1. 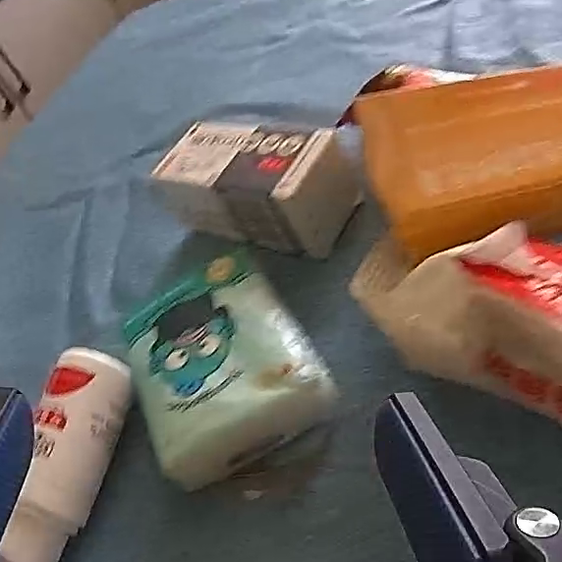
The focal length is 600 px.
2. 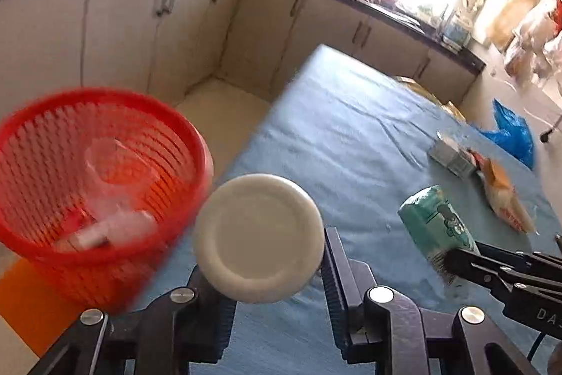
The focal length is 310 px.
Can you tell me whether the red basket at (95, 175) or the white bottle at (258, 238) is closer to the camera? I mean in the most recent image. The white bottle is closest.
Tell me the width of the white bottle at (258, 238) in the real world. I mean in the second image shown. It's about 3.3 cm across.
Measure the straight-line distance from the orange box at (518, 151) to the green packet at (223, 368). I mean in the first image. Around 11.0 cm, point to point.
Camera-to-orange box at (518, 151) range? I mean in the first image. The depth is 15.8 cm.
